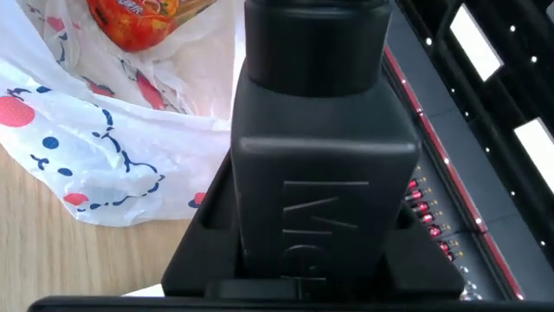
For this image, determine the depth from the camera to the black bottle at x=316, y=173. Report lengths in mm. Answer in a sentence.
Looking through the camera, the black bottle at x=316, y=173 is about 53 mm away.
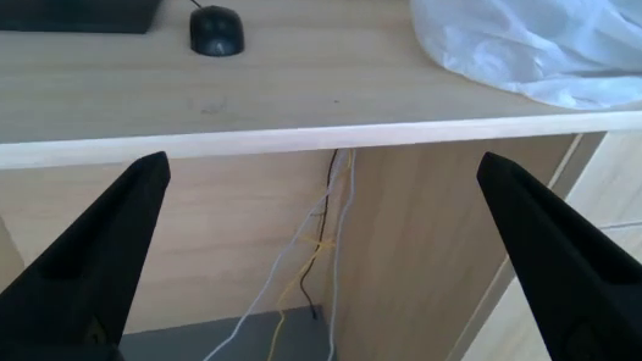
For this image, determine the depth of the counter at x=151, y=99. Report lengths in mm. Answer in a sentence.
Looking through the camera, the counter at x=151, y=99 is about 282 mm away.
